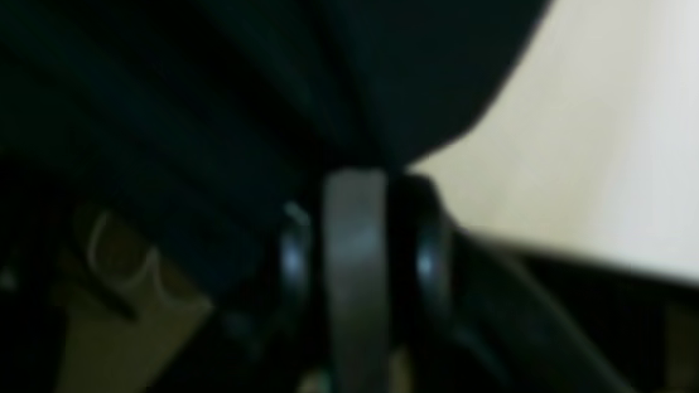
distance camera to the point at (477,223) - 7.3 inches
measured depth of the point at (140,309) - 34.3 inches
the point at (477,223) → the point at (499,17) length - 2.1 inches
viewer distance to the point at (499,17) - 6.5 inches
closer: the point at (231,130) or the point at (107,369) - The point at (231,130)
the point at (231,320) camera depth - 3.3 inches
